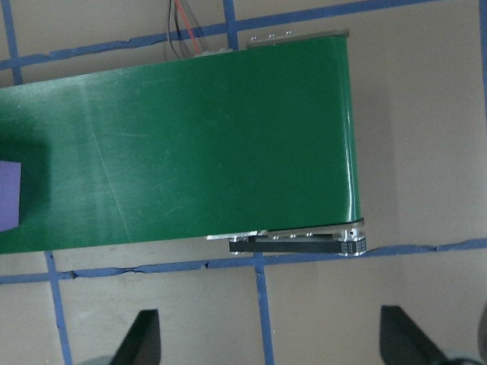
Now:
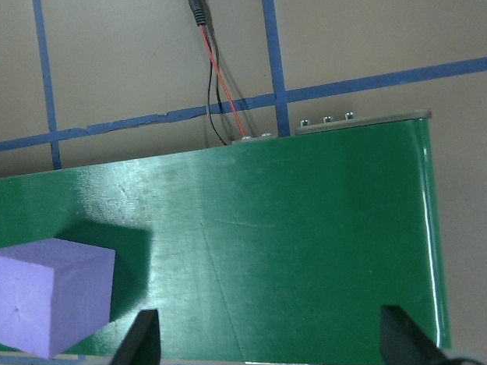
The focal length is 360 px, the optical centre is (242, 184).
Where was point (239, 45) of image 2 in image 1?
out of view
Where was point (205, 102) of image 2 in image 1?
[165, 30]
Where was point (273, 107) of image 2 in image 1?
[225, 34]
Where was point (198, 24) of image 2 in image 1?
out of view
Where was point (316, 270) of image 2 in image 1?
[263, 157]
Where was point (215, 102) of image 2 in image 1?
[174, 30]
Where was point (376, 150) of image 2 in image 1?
[308, 60]
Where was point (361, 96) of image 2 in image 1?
[298, 26]
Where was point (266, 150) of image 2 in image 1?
[222, 61]
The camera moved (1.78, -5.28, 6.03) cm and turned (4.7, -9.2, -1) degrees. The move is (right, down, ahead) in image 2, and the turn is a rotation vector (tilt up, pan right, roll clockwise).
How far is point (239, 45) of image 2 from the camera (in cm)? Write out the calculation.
Match in image 1: out of view, so can't triangulate
Depth by eye ≈ 31.2 cm
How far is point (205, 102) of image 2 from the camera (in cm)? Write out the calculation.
Match in image 1: (165, 30)
Lens distortion: small
Without the rotation = (165, 30) rotated by (-4.7, 9.2, 1) degrees = (228, 66)
Disparity in y = 66 − 102 = -36 px
Pixels from centre = 66 − 184 = -118 px
Depth = (focal length × move down − pixels from centre × move ahead) / disparity = (360 × (-5.28) − (-118) × 6.03) / (-36) = (-1900.8 − (-711.54)) / (-36) = -1189.26 / (-36) = 33.0 cm
